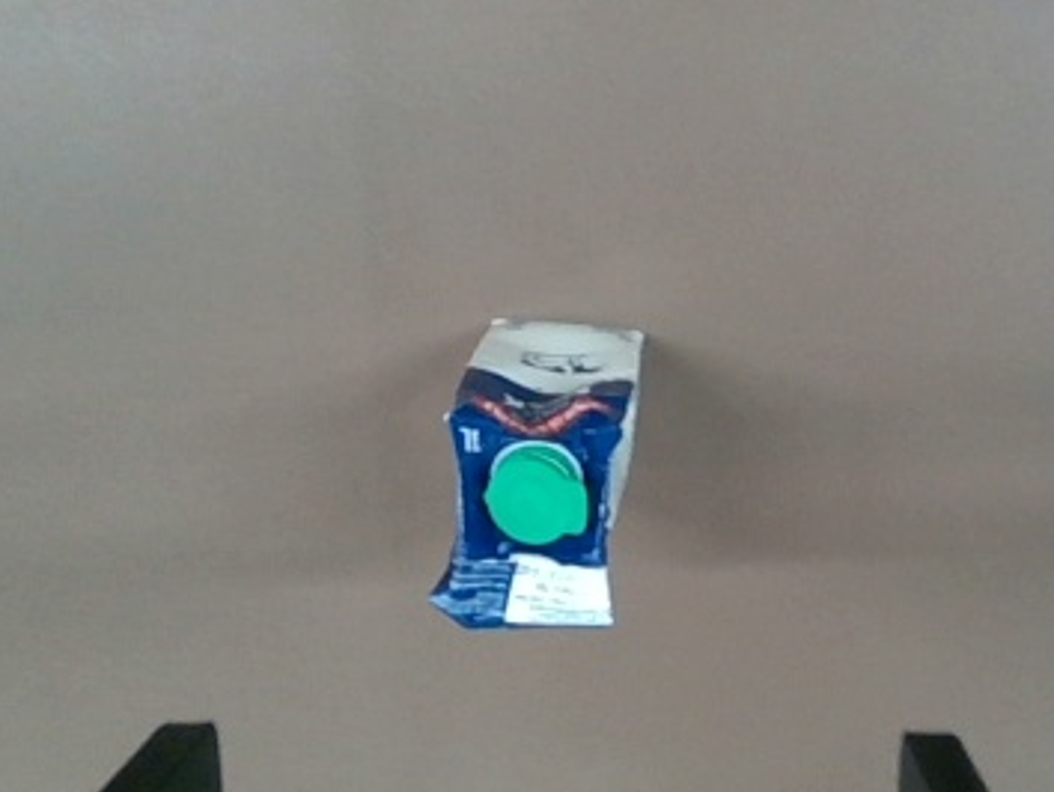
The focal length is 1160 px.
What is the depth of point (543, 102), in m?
0.551
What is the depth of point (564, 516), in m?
0.386
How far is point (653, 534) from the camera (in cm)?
59.2
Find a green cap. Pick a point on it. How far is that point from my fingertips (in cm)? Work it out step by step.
Where the fingertips would meet: at (571, 760), depth ≈ 16.4 cm
Green cap: at (537, 492), depth ≈ 38.6 cm
Forward = object depth − fingertip depth = 38.6 − 16.4 = 22.2 cm
Right of the fingertips ≈ -2.6 cm
Down from the fingertips ≈ -0.9 cm
Total distance = √(forward² + right² + down²) = √(22.2² + (-2.6)² + (-0.9)²) = 22.4 cm
